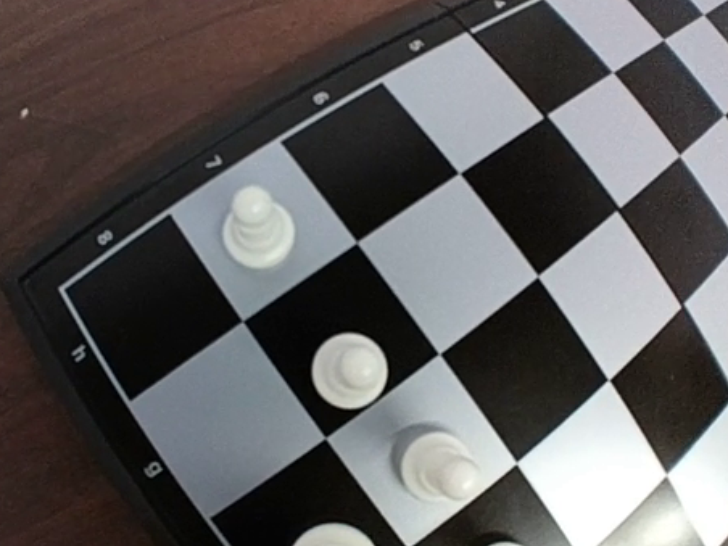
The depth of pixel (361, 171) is 13.0 cm.
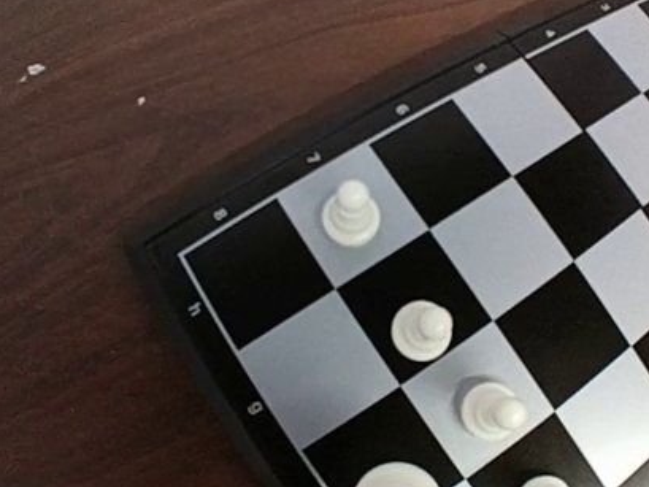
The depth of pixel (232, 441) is 15.2 cm.
